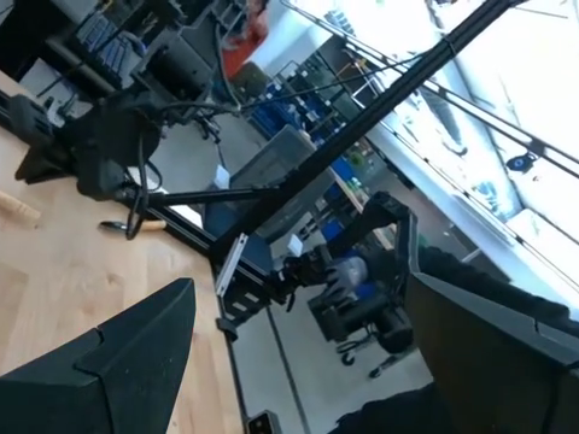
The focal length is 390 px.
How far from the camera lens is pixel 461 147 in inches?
190.28

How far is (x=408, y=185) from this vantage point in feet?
16.50

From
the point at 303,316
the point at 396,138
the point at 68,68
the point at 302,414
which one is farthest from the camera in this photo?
the point at 396,138

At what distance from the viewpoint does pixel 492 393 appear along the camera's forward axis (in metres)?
0.08

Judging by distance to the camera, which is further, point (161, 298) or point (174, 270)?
point (174, 270)

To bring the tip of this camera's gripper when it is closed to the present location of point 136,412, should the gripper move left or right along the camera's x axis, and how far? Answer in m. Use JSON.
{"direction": "left", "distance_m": 0.030}

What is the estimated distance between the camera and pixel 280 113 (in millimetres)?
5199

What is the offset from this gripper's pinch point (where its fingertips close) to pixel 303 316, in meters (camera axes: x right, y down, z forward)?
(0.115, 0.879, 3.425)

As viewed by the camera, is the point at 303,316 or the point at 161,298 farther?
the point at 303,316

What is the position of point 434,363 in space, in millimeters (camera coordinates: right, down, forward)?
(35, 35, 95)

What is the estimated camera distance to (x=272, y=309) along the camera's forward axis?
10.107ft

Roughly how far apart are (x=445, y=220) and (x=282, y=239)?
3119 millimetres

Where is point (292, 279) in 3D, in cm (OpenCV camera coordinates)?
(0.6, 16.6, 104.4)

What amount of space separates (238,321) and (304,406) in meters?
1.74

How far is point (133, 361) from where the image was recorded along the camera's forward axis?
6.6 centimetres

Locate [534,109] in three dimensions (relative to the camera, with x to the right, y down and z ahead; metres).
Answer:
(2.348, -1.036, 3.902)

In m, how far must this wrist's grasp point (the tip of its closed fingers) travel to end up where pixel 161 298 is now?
0.04

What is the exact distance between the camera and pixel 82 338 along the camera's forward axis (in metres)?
0.07

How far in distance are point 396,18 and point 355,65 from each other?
0.66 m

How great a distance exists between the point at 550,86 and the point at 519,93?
13.91 inches

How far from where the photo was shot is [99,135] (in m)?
0.39

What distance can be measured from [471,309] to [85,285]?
55.9cm

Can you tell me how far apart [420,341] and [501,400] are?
0.03 metres

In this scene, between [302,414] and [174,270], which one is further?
[302,414]

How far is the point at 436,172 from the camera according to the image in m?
4.92

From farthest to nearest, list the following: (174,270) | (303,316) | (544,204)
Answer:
(544,204), (303,316), (174,270)

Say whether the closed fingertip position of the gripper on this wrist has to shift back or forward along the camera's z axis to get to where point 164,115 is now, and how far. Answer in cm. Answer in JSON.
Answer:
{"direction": "forward", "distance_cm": 29.7}
